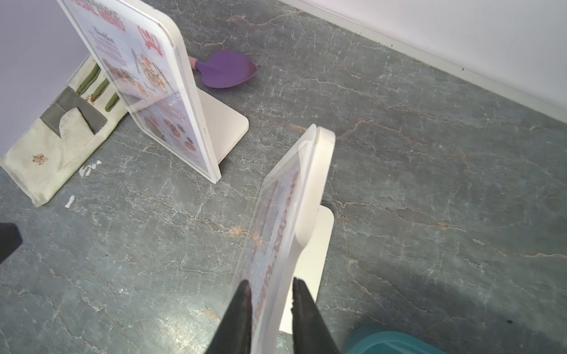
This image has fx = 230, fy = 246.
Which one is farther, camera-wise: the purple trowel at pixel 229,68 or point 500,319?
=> The purple trowel at pixel 229,68
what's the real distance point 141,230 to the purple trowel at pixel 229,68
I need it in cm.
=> 27.3 cm
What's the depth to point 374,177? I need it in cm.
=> 32.8 cm
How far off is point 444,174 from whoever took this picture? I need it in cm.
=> 32.5 cm
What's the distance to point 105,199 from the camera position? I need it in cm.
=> 33.3 cm
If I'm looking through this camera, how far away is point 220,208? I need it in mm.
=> 324 mm
